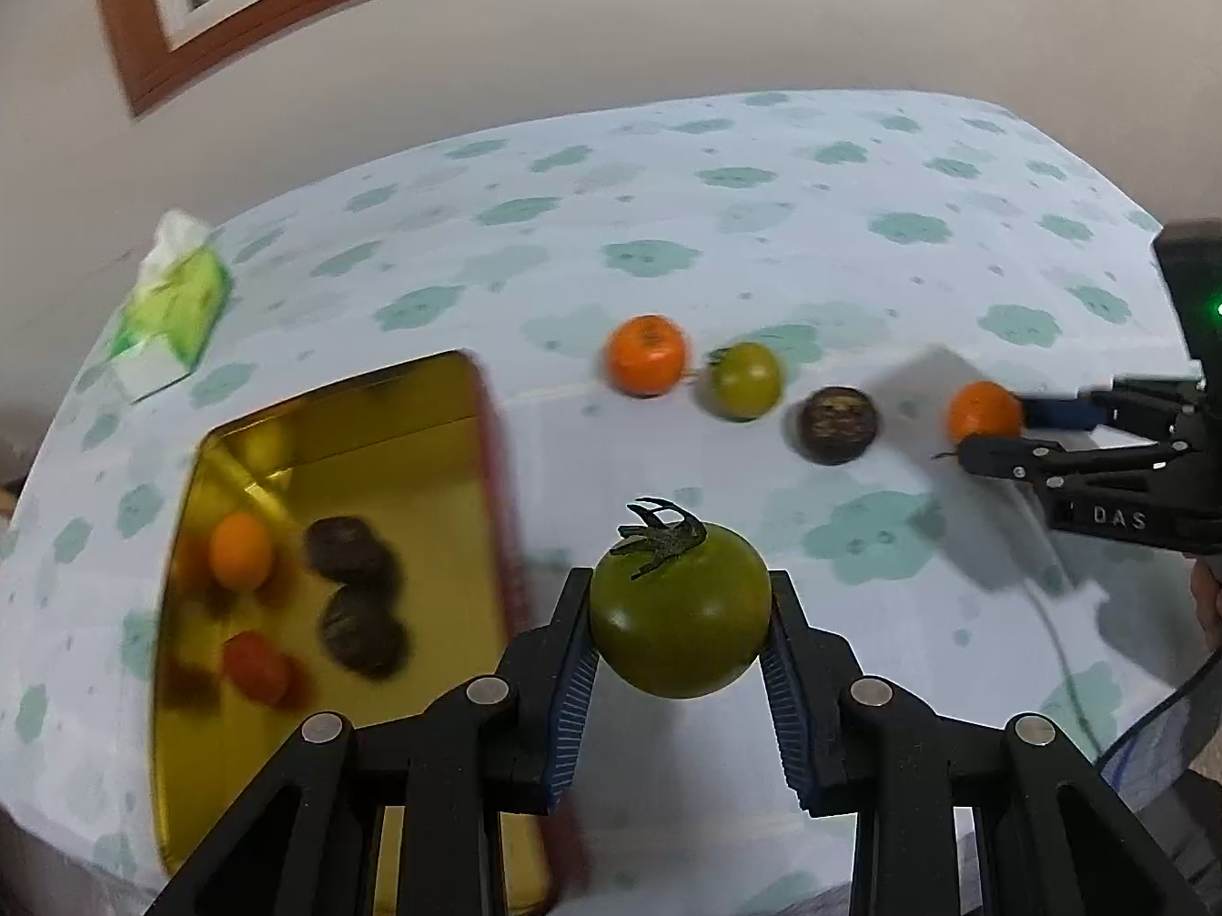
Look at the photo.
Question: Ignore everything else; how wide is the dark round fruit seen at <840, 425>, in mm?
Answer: 39mm

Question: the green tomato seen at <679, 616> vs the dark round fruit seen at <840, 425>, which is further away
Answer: the dark round fruit

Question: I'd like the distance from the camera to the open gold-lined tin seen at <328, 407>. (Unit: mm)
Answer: 243mm

